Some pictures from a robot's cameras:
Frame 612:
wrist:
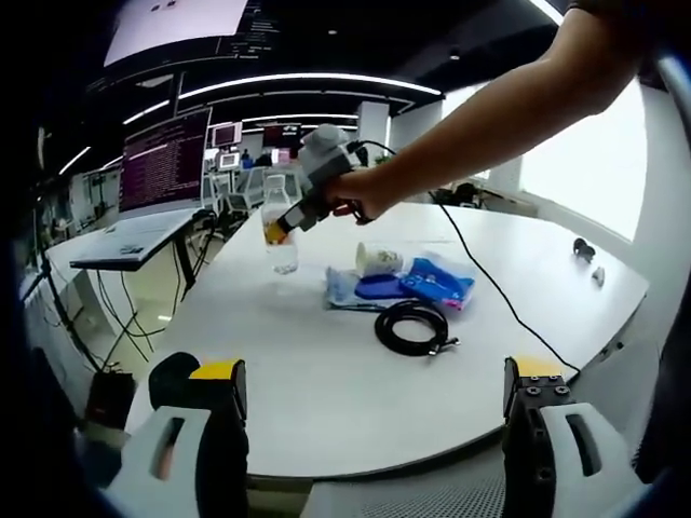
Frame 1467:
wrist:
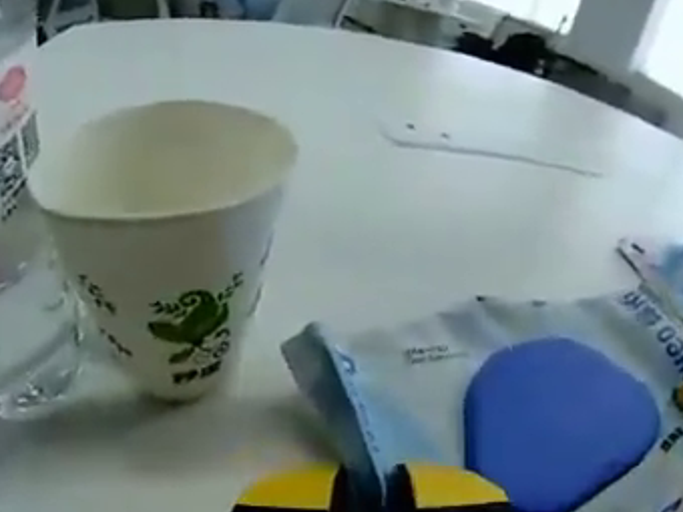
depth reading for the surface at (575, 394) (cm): 14.8
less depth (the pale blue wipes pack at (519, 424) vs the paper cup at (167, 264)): paper cup
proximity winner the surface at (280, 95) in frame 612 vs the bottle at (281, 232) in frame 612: bottle at (281, 232) in frame 612
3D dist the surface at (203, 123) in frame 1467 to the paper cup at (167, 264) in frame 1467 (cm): 5.7
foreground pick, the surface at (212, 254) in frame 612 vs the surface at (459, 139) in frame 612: surface at (459, 139) in frame 612
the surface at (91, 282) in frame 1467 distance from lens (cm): 9.2
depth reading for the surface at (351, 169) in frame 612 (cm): 29.0
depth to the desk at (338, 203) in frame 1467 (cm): 25.3
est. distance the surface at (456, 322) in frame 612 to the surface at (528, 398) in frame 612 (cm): 32.4
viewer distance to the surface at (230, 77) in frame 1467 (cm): 41.9
